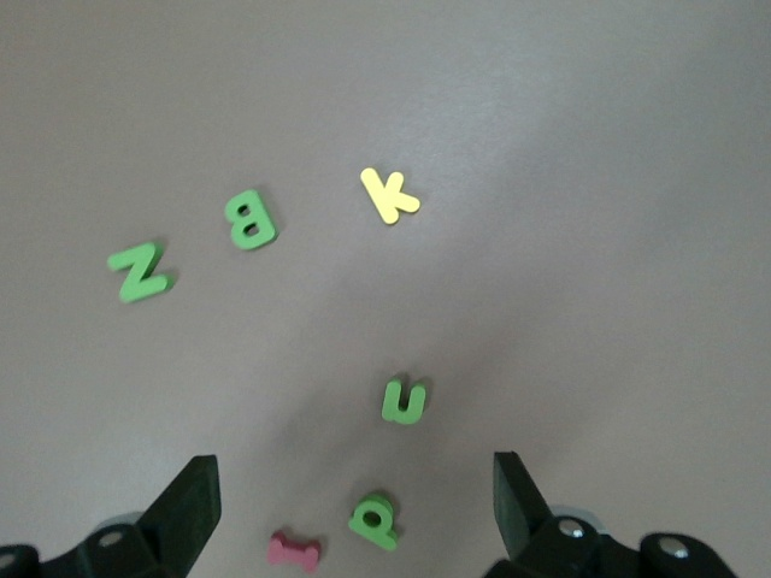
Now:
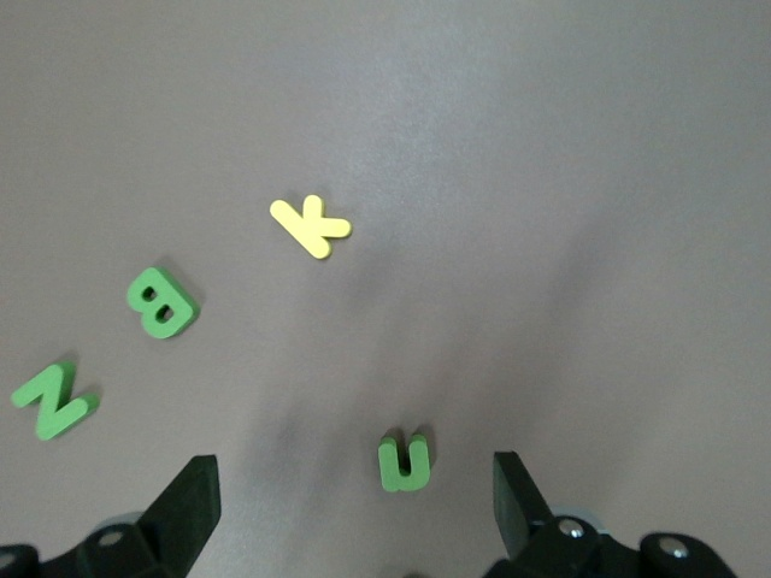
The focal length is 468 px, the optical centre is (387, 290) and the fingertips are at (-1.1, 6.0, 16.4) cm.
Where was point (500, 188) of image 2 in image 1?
[543, 211]
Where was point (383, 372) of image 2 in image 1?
[408, 327]
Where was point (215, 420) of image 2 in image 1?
[261, 327]
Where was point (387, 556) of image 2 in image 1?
[366, 470]
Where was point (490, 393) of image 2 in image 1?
[485, 367]
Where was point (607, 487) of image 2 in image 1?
[552, 464]
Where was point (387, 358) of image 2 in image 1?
[414, 317]
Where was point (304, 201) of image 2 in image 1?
[389, 175]
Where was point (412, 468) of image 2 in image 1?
[408, 406]
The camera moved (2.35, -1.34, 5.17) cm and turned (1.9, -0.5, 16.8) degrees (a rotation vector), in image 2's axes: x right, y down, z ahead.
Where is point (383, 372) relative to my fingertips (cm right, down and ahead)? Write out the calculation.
Match in image 1: (408, 327)
Lens distortion: small
With the camera's turn undone = (408, 327) rotated by (-1.9, 0.5, -16.8) degrees = (424, 334)
Disparity in x = 424 - 383 = 41 px
Pixels from centre = 424 - 387 = 37 px
Depth = (focal length * move right - pixels from centre * move ahead) / disparity = (468 * 2.35 - 37 * 5.17) / 41 = (1099.8 - 191.29) / 41 = 908.51 / 41 = 22.2 cm
Right of the camera = (x - centre x) * depth / focal length = (383 - 387) * 22.2 / 468 = -0.2 cm
Down from the camera = (y - centre y) * depth / focal length = (372 - 290) * 22.2 / 468 = 3.9 cm
From the fingertips = (right, down, depth) - fingertips = (-0.2, 3.9, 22.2) - (-1.1, 6.0, 16.4) = (0.9, -2.1, 5.8) cm
Would closing now pinch that exact spot? no
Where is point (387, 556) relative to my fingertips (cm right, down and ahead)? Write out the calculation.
Match in image 1: (366, 470)
Lens distortion: small
With the camera's turn undone = (366, 470) rotated by (-1.9, 0.5, -16.8) degrees = (426, 486)
Disparity in y = 486 - 556 = -70 px
Pixels from centre = 486 - 290 = 196 px
Depth = (focal length * move down - pixels from centre * move ahead) / disparity = (468 * (-1.34) - 196 * 5.17) / (-70) = (-627.12 - 1013.32) / (-70) = -1640.44 / (-70) = 23.4 cm
Right of the camera ≈ 0.0 cm
Down from the camera ≈ 13.5 cm
From the fingertips = (right, down, depth) - fingertips = (0.0, 13.5, 23.4) - (-1.1, 6.0, 16.4) = (1.1, 7.5, 7.0) cm
Would closing now pinch that exact spot? no
